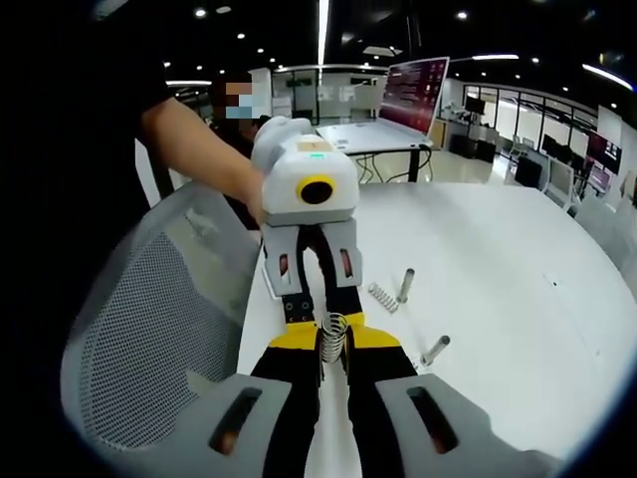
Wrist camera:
**Looking from the camera, how much further away is the pin at x=405, y=285 than the spring at x=333, y=336 in cm?**
13.7

**Looking from the camera, how much further away is point x=479, y=88 than point x=430, y=302 in cm?**
343.8

**Looking from the camera, how much further away is point x=444, y=142 than point x=241, y=327 in cm?**
383.4

